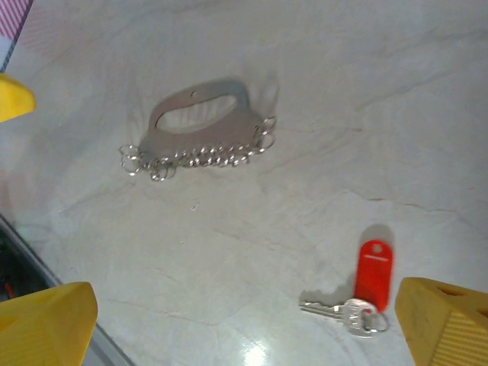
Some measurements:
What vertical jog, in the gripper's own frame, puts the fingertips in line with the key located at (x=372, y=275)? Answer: Down: 7.3cm
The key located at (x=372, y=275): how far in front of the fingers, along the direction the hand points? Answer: Around 8.7cm
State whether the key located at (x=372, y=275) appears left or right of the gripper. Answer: Right
